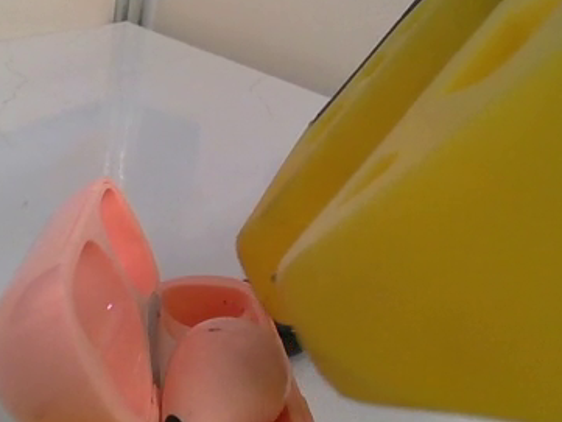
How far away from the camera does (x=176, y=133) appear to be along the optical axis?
502 millimetres

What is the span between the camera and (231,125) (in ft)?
1.789

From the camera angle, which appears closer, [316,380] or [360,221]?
[360,221]

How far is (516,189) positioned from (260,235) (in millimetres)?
51

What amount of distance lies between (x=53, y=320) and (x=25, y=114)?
17.87 inches

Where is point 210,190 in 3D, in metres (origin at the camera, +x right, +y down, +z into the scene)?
(-0.050, -0.014, 0.430)

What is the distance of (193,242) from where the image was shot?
369mm

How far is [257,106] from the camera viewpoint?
1.970ft

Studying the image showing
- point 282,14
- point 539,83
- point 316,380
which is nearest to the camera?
point 539,83

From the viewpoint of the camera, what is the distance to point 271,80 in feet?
2.245

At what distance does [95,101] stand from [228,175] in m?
0.151

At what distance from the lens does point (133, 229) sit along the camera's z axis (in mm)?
101

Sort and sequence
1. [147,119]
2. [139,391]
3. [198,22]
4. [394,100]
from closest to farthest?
[139,391]
[394,100]
[147,119]
[198,22]

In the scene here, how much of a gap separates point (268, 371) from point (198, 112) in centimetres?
49.3

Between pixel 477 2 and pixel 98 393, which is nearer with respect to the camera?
pixel 98 393

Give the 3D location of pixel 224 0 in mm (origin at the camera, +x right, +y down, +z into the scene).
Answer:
(-69, -253, 753)

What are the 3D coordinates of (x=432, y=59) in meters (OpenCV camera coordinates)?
(0.022, -0.022, 0.096)

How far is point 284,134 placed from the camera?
55.2cm

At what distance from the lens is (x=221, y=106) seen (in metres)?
0.578

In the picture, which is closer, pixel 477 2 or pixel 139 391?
pixel 139 391

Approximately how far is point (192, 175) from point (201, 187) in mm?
18

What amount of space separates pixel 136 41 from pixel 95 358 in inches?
27.05

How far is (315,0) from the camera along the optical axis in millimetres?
706
